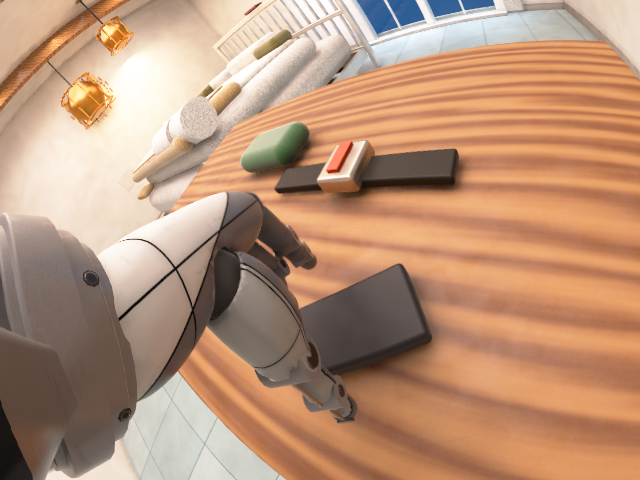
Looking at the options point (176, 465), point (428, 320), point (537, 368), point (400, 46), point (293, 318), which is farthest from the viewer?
point (400, 46)

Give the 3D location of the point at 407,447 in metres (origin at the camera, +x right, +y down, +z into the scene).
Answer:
(0.059, 0.140, 0.141)

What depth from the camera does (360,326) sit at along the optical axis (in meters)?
0.193

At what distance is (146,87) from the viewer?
3.193 m

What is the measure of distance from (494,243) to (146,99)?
4.692 metres

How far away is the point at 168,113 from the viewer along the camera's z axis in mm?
3563

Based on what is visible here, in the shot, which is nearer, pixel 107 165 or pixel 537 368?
pixel 537 368

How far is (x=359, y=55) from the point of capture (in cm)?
232.3

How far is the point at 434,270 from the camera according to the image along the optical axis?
20.8cm

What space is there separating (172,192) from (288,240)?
2.149m

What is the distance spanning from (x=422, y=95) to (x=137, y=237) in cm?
42.3

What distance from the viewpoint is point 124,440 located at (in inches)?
56.82

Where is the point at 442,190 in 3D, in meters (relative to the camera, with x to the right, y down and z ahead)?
(0.120, -0.048, 0.246)

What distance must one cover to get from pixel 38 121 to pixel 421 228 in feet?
15.040

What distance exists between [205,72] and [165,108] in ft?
3.444

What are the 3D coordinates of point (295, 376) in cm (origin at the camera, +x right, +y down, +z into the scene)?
(-1.0, 5.5, 10.0)

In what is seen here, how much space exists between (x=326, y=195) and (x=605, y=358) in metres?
0.333

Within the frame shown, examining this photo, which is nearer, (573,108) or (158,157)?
(573,108)

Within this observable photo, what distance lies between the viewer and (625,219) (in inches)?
4.67

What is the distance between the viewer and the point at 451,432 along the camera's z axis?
132 millimetres

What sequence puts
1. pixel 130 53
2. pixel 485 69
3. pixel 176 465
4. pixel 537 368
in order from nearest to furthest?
1. pixel 537 368
2. pixel 485 69
3. pixel 176 465
4. pixel 130 53

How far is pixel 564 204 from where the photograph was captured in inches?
6.39

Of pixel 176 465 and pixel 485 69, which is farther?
pixel 176 465
